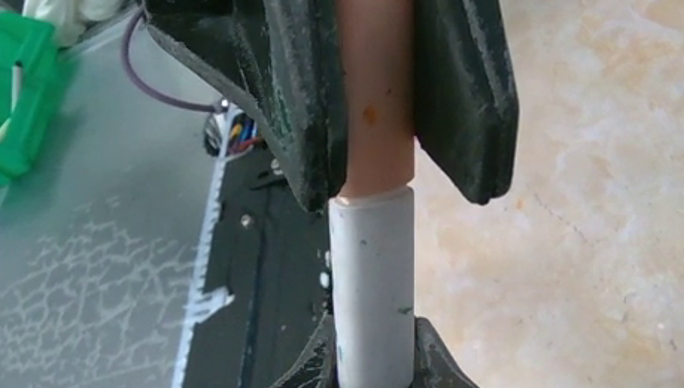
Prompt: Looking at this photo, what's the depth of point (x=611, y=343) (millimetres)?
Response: 305

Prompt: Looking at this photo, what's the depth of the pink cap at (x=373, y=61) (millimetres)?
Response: 81

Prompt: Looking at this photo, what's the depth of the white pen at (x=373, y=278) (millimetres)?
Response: 94

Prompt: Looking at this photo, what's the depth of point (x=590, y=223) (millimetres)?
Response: 349

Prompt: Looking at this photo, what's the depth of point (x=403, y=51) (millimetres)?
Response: 81

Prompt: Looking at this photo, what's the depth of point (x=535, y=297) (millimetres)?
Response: 343

